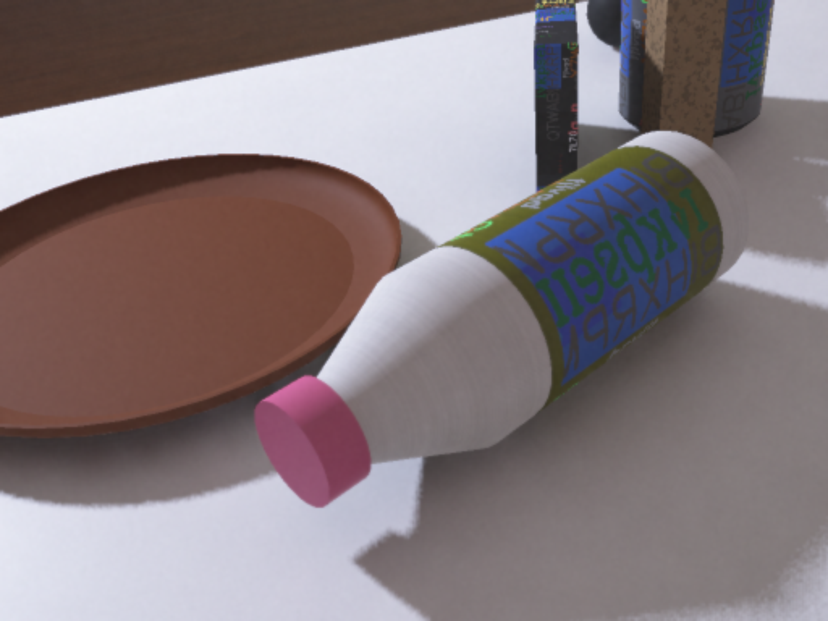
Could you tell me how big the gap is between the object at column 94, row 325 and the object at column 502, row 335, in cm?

2.0 cm

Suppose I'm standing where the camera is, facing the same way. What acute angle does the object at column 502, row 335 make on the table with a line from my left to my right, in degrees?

43 degrees

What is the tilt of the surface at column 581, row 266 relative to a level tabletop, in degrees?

44 degrees

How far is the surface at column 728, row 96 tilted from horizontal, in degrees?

90 degrees

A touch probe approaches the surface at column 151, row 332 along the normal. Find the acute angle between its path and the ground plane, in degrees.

90 degrees

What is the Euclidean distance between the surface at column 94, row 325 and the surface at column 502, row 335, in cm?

16.7 cm

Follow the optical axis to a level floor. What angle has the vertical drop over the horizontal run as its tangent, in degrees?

33 degrees

